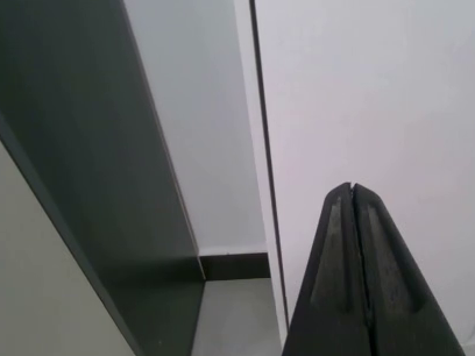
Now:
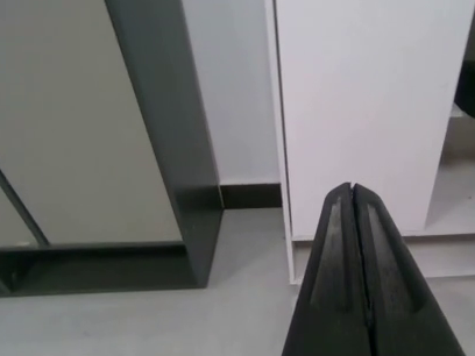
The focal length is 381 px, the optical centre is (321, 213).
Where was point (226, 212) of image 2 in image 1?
[208, 284]
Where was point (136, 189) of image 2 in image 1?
[69, 317]
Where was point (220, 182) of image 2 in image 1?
[199, 252]
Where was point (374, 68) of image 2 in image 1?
[419, 162]
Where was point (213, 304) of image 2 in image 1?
out of view
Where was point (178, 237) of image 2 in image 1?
out of view
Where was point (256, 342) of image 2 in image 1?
out of view
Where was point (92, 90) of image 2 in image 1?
out of view
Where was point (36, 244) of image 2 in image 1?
out of view
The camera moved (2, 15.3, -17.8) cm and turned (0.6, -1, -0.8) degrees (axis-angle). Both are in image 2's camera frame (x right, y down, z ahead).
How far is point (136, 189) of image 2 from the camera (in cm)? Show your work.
Same point in image 1: (69, 317)
Lens distortion: small
Without the rotation = (69, 317) rotated by (-0.6, 1, 0.8) degrees = (76, 317)
Parallax in y = 317 − 189 = 128 px
Pixels from centre = 317 − 213 = 104 px
Depth = (focal length × move down − pixels from centre × move ahead) ÷ parallax = (381 × 15.3 − 104 × (-17.8)) ÷ 128 = (5829.3 − (-1851.2)) ÷ 128 = 7680.5 ÷ 128 = 60.0 cm
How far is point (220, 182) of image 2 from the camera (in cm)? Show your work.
Same point in image 1: (199, 252)
Lens distortion: small
Without the rotation = (199, 252) rotated by (-0.6, 1, 0.8) degrees = (206, 254)
Parallax in y = 254 − 182 = 72 px
Pixels from centre = 254 − 213 = 41 px
Depth = (focal length × move down − pixels from centre × move ahead) ÷ parallax = (381 × 15.3 − 41 × (-17.8)) ÷ 72 = (5829.3 − (-729.8)) ÷ 72 = 6559.1 ÷ 72 = 91.1 cm
